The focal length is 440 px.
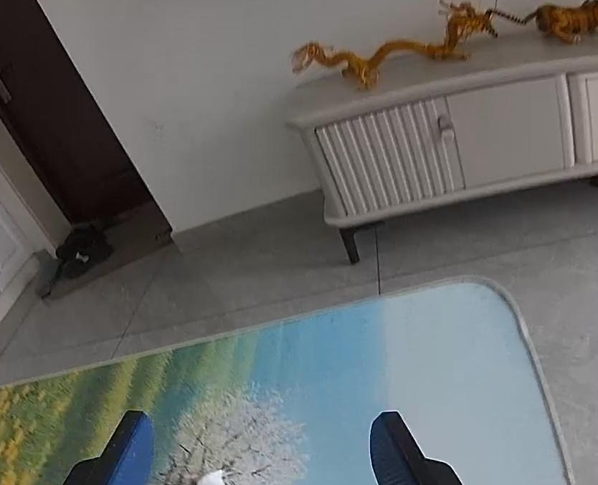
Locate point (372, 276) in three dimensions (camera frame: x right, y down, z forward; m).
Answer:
(0.180, 0.080, 1.073)

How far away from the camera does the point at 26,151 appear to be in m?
2.05

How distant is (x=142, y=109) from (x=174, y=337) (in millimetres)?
699

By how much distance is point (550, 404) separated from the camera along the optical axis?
0.19m

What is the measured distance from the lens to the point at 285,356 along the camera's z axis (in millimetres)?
288

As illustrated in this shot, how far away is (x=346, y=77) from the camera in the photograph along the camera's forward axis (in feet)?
3.45

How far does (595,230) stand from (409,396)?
3.136 ft

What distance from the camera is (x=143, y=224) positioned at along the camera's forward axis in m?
1.95

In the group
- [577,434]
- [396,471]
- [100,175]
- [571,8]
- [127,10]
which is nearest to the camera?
[396,471]

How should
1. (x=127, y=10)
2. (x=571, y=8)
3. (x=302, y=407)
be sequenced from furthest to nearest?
(x=127, y=10), (x=571, y=8), (x=302, y=407)

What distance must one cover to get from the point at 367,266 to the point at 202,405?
0.87 meters

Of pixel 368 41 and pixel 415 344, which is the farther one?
pixel 368 41

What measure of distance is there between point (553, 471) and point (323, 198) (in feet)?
4.03

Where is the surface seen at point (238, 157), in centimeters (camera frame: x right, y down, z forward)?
(-18.0, -26.1, 132.0)

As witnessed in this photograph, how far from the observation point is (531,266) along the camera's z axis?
2.946 ft

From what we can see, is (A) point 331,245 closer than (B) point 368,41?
No

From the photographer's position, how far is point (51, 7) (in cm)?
106.0

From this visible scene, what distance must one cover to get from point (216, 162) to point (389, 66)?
60.6cm

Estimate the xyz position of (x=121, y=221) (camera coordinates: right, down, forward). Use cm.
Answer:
(-90.0, -12.8, 213.7)

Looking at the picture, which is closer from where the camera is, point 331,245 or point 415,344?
point 415,344

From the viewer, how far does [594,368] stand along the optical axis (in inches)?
25.02

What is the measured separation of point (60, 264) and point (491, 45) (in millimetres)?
1960

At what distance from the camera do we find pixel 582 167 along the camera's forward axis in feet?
2.95
